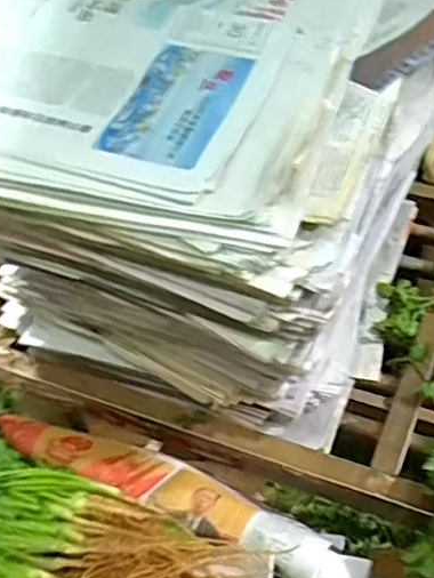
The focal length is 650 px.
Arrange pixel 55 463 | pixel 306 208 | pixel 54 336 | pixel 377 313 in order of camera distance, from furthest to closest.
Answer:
pixel 377 313, pixel 54 336, pixel 55 463, pixel 306 208

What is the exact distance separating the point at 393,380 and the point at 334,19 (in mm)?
332

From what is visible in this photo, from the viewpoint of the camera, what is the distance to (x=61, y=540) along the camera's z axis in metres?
0.440

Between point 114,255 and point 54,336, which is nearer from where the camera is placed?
point 114,255

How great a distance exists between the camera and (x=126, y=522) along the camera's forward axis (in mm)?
457

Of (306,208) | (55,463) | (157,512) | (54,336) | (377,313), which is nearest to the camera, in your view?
(306,208)

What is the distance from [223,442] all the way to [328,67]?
12.92 inches

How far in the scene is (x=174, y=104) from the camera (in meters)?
0.508

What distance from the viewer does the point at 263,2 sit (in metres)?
0.617

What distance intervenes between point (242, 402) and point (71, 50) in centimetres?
32.3

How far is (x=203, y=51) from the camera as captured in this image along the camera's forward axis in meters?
0.537

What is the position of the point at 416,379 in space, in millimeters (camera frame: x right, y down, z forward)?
(195, 89, 622)

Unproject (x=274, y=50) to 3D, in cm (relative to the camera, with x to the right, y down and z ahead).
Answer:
(4.6, -18.4, 53.0)

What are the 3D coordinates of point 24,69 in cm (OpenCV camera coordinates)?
(-15.0, -17.1, 55.0)

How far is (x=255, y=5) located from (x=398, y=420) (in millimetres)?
400

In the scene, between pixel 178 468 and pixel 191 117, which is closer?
pixel 191 117

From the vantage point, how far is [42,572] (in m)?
0.427

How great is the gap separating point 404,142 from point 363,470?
0.958 ft

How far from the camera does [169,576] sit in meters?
0.424

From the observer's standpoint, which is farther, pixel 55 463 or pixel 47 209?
pixel 55 463

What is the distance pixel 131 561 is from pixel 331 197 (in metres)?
0.279

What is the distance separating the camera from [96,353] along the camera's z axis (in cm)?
62.0

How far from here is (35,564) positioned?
0.429 m
